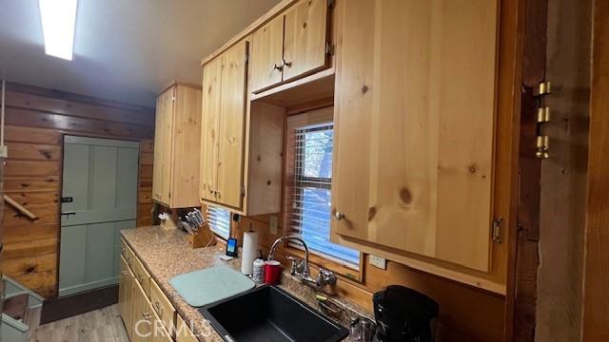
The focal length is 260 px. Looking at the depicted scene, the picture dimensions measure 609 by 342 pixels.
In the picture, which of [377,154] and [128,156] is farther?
[128,156]

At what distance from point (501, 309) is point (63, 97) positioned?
13.7 feet

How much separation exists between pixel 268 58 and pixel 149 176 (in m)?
3.06

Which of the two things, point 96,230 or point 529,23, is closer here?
point 529,23

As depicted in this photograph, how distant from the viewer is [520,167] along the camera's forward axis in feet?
1.36

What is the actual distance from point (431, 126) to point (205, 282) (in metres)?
1.44

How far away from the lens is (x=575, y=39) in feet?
1.20

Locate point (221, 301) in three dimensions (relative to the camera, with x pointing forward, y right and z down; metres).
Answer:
(1.33, -0.42, 0.66)

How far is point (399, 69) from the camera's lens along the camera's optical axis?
2.47 feet

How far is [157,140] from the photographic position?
2.82 metres

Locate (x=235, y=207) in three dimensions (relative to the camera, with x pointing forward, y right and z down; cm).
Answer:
(151, -39, 21)

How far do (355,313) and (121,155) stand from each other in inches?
138

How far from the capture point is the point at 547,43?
0.39m

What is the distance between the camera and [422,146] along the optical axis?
27.5 inches

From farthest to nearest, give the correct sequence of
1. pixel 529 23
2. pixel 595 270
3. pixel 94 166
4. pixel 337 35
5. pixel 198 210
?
pixel 94 166, pixel 198 210, pixel 337 35, pixel 529 23, pixel 595 270

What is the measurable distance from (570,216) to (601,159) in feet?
0.28

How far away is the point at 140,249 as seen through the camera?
209cm

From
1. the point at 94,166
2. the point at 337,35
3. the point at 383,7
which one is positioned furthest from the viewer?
the point at 94,166

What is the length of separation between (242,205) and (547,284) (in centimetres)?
129

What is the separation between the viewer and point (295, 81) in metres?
1.18

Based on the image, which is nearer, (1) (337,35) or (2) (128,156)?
(1) (337,35)

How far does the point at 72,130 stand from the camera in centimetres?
305

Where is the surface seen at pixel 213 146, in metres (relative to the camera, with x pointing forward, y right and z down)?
(1.71, -0.59, -0.16)
